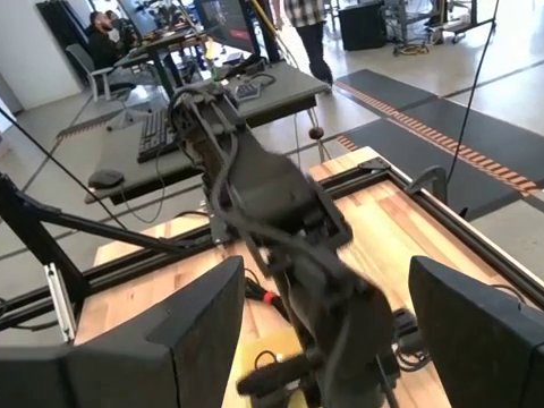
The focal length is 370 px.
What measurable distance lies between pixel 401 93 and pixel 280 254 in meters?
3.586

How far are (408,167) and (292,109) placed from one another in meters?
1.557

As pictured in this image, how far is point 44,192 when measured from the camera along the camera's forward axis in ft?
12.276

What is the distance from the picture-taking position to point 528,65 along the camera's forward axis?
10.704 feet

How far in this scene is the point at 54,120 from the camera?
5.595 m

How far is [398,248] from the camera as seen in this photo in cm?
67.0

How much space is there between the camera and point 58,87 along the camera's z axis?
231.81 inches

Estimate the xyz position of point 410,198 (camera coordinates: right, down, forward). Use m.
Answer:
(0.297, -0.011, 0.775)

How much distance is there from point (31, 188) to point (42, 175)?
331 mm

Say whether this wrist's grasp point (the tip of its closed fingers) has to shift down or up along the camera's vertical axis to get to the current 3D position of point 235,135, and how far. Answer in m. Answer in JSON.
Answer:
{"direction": "up", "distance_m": 0.087}

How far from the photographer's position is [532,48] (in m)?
3.568

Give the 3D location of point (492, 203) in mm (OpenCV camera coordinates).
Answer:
(1191, -3, 1918)

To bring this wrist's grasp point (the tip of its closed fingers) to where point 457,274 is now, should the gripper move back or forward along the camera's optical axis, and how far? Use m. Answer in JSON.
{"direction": "back", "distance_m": 0.019}

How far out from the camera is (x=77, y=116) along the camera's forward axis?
18.009ft

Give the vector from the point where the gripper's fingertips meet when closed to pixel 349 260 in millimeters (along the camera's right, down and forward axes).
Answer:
(126, 85, 573)

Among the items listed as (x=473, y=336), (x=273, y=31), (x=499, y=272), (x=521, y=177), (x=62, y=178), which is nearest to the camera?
(x=473, y=336)

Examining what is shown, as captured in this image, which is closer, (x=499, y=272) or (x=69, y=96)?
(x=499, y=272)

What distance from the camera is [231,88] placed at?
1.330 meters

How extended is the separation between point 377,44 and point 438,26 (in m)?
0.834

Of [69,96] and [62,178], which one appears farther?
[69,96]

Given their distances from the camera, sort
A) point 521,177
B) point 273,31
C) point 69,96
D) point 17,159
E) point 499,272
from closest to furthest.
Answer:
1. point 499,272
2. point 273,31
3. point 521,177
4. point 17,159
5. point 69,96

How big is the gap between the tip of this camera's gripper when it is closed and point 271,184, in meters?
0.210

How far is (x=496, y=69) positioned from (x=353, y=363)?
398.0 centimetres

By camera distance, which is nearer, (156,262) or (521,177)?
(156,262)

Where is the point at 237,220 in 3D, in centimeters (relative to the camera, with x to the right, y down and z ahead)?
(-2.8, 1.4, 31.2)

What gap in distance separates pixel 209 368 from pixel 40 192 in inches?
170.18

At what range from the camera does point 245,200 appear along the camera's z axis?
0.307m
